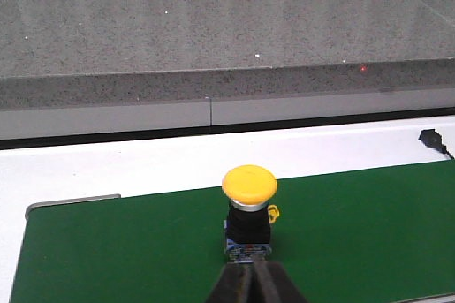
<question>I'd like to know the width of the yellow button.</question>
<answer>about 3.8 cm</answer>
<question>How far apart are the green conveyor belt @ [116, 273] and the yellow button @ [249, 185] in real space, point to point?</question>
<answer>about 12.4 cm</answer>
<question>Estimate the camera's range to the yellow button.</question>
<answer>about 30.1 cm</answer>
